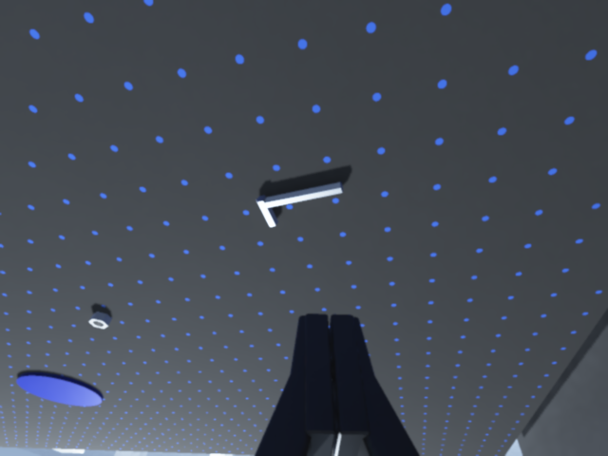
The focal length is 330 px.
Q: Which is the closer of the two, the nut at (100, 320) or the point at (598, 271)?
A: the point at (598, 271)
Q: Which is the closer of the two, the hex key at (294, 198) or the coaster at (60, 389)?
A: the hex key
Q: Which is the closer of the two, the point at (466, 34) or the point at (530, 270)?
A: the point at (466, 34)
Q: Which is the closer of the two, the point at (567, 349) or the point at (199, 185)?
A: the point at (199, 185)
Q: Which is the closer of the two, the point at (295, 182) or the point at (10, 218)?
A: the point at (295, 182)
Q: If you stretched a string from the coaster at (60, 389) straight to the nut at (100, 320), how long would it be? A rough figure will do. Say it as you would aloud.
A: two hundred fifteen millimetres
